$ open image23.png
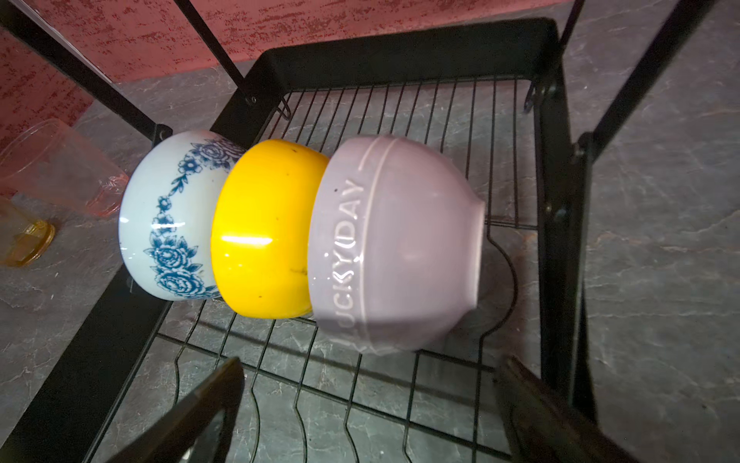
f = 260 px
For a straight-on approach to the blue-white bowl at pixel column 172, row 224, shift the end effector 105 mm to the left and 23 mm up.
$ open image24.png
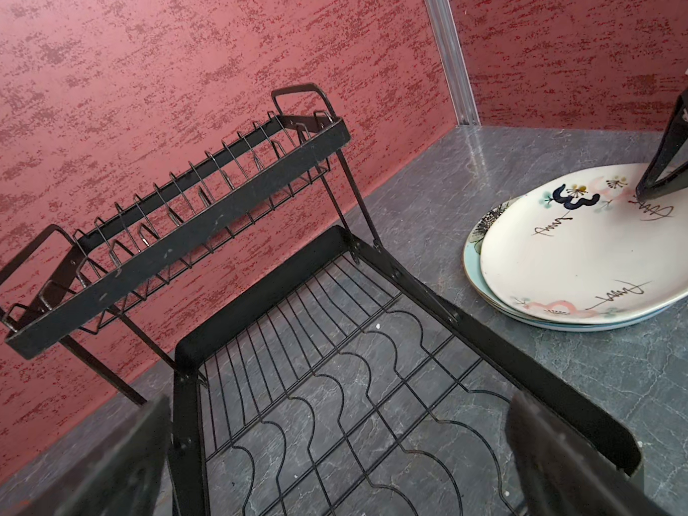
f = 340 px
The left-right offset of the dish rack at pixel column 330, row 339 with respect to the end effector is 5 mm to the left.
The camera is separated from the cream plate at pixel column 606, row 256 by 339 mm.
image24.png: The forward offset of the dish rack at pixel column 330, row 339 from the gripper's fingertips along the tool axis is 249 mm.
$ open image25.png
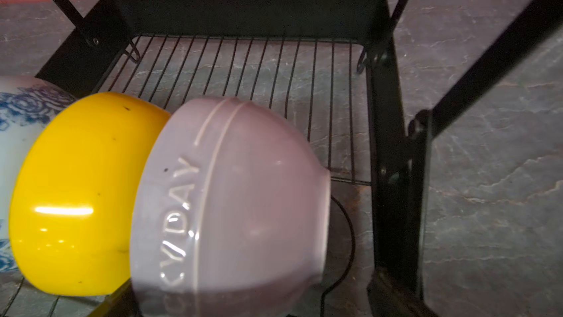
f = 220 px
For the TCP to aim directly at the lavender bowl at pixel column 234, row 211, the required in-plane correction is 6 mm to the left and 39 mm up.
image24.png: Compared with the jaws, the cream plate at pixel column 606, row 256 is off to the right.
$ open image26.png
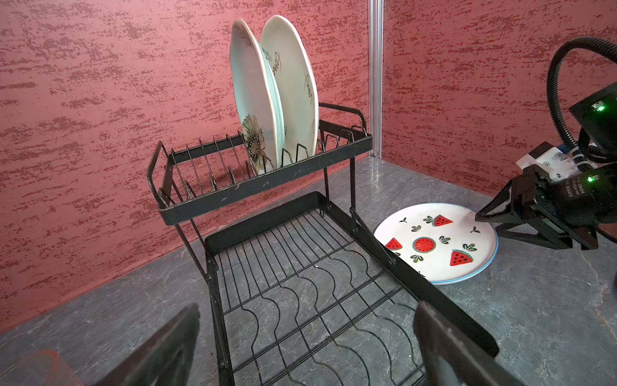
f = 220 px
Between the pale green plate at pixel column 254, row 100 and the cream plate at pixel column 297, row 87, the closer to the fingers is the cream plate.
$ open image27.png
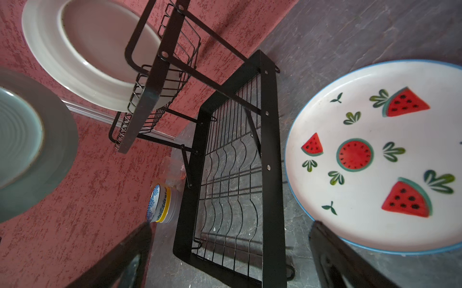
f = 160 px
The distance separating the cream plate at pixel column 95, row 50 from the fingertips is 270 mm.
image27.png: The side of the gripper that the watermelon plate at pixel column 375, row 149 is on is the right.
